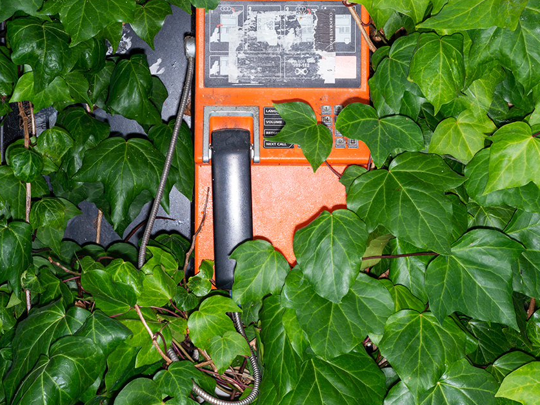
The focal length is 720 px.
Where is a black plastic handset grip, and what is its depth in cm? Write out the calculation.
Location: (230, 199)
Edges: (227, 290), (233, 128)
Size in the image = sqrt((233 - 227)^2 + (290 - 128)^2) = 162 px
Physical size: about 20.1 cm
Distance = focal length * physical size / size in the image = 720 * 20.1 / 162 = 89.3 cm
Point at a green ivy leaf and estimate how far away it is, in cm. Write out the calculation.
Location: (339, 316)
Edges: (283, 304), (391, 313)
Size in the image = sqrt((391 - 283)^2 + (313 - 304)^2) = 108 px
Physical size: about 11.5 cm
Distance = focal length * physical size / size in the image = 720 * 11.5 / 108 = 76.7 cm
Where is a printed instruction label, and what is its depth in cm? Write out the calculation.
Location: (281, 45)
Edges: (206, 43), (359, 46)
Size in the image = sqrt((359 - 206)^2 + (46 - 43)^2) = 153 px
Physical size: about 20.3 cm
Distance = focal length * physical size / size in the image = 720 * 20.3 / 153 = 95.5 cm
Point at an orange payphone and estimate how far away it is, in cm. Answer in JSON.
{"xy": [246, 113], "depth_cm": 93.6}
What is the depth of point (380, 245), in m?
0.828
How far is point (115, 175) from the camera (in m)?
0.953
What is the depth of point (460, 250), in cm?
76.4
